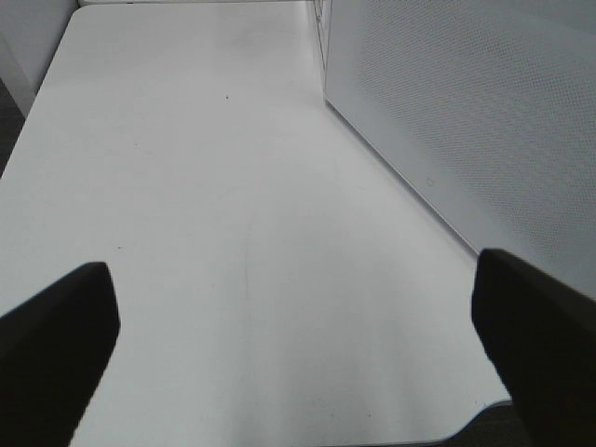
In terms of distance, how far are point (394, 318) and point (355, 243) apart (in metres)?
0.080

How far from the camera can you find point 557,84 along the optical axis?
0.277 metres

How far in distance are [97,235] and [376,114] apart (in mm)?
296

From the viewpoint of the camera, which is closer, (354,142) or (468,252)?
(468,252)

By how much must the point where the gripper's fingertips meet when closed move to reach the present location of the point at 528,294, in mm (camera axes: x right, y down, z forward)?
(49, -12, -23)

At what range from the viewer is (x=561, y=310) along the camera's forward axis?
88mm

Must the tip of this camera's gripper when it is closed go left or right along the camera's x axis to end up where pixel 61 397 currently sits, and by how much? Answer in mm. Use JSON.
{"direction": "left", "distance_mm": 49}

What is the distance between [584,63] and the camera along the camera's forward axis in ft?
0.847

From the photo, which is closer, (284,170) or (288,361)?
(288,361)

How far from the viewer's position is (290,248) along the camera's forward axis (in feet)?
1.411

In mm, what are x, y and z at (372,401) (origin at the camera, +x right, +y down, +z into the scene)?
(56, 148, 345)

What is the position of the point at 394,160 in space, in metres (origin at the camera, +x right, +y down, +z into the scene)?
(0.100, -0.044, 0.471)

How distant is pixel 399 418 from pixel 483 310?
25.7cm

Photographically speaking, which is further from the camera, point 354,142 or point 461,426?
point 354,142

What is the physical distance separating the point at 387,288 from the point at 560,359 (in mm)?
320

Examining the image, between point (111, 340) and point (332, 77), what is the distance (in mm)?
440

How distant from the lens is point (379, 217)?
0.453 metres

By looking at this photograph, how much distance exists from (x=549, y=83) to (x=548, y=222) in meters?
0.098

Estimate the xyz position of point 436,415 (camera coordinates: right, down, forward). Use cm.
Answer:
(10.2, 15.5, 33.9)

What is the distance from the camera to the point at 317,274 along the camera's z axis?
0.412 m

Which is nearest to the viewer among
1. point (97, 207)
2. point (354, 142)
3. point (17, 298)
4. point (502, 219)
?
point (502, 219)

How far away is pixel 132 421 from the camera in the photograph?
33.6 centimetres

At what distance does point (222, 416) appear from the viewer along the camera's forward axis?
0.338 metres

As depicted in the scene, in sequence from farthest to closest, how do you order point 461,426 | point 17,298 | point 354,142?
point 354,142 > point 17,298 > point 461,426

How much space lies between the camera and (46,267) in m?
0.417

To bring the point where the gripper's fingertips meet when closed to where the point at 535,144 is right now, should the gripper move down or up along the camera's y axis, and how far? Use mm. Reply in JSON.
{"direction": "up", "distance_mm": 70}

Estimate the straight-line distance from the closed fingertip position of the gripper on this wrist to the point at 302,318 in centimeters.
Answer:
27.3
